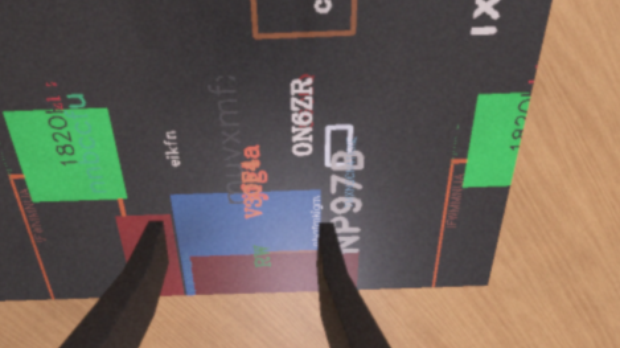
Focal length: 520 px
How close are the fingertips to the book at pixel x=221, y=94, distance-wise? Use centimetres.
5.3

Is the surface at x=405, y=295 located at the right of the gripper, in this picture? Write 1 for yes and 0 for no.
1

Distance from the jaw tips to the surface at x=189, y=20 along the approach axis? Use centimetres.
4.5

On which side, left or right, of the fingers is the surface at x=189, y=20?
left

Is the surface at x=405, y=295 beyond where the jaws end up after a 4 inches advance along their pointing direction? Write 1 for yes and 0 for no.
0

